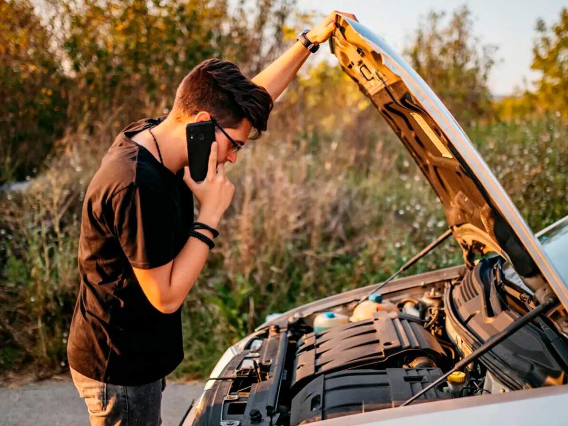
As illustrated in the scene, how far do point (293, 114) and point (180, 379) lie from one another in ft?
16.0

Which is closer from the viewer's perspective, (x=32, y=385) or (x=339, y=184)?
(x=32, y=385)

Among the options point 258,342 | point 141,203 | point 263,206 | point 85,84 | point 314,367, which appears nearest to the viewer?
point 141,203

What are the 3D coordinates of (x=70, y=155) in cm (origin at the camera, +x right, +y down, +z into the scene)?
(-225, -61, 587)

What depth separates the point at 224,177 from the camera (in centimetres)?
200

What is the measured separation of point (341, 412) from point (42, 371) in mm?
3377

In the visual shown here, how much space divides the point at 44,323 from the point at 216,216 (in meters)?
3.28

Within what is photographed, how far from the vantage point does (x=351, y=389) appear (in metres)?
1.99

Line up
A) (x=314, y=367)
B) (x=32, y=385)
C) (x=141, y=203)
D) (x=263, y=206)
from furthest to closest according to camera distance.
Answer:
(x=263, y=206) → (x=32, y=385) → (x=314, y=367) → (x=141, y=203)

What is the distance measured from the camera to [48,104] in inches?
261

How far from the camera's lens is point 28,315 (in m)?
4.64

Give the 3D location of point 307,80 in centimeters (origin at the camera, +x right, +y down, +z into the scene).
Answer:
(38, -218, 921)

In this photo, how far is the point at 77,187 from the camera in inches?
218

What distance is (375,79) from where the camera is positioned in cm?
224

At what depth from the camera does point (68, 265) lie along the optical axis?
15.6 feet

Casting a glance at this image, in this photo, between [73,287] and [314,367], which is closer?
[314,367]

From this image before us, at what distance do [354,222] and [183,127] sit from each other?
13.5 ft

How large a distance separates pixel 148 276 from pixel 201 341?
3109mm

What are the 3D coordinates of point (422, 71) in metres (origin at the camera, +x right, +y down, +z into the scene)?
(2.39, -2.43, 9.62)

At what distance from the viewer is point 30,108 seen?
646 centimetres

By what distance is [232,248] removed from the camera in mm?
5223

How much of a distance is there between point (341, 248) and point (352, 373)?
11.9 ft

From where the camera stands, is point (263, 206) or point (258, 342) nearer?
point (258, 342)
